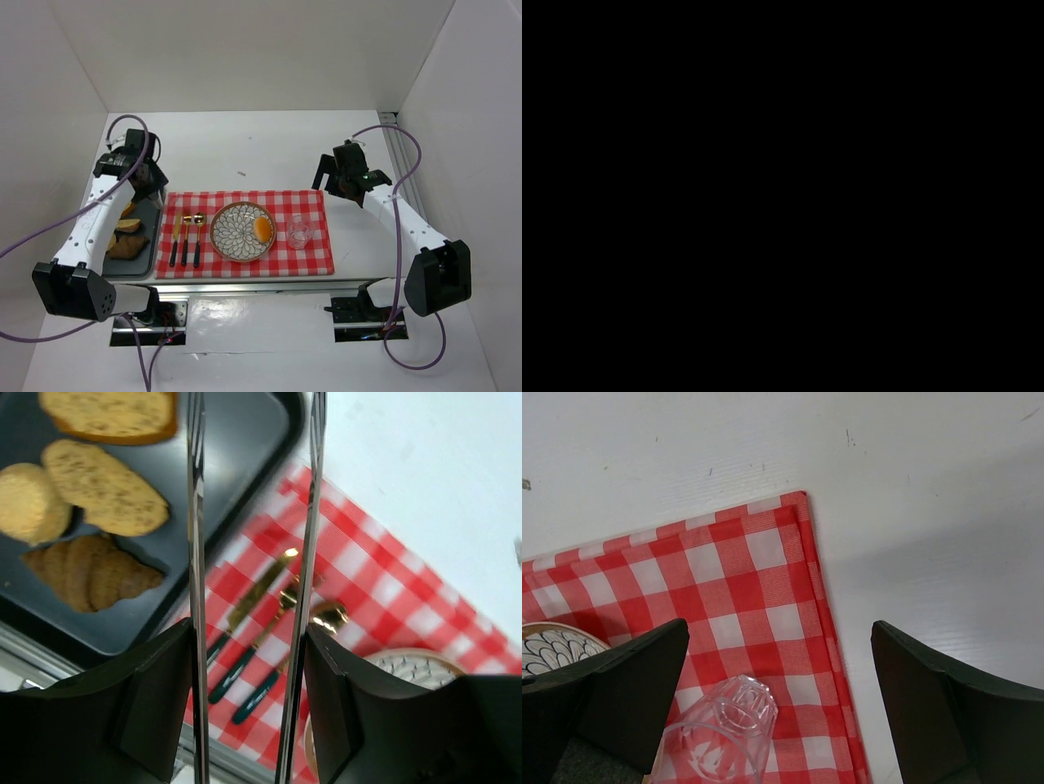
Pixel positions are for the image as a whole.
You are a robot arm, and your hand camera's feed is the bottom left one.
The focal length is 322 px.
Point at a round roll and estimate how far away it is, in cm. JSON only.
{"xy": [28, 502], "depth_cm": 26.1}
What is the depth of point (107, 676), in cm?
8.1
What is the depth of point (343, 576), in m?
0.324
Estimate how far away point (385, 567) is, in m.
0.328
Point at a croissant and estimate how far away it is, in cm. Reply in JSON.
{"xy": [89, 572], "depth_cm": 27.1}
